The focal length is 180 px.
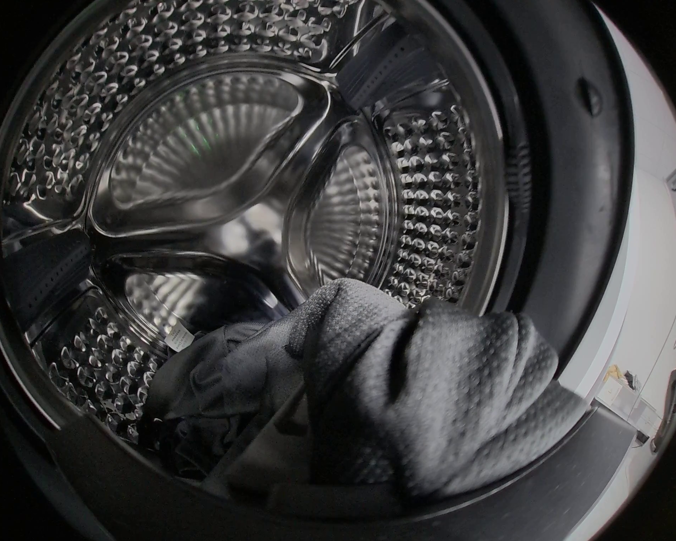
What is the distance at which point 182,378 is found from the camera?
0.355ft

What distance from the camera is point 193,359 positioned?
0.12m

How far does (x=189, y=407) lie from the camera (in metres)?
0.10

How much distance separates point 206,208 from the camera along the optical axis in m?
0.18
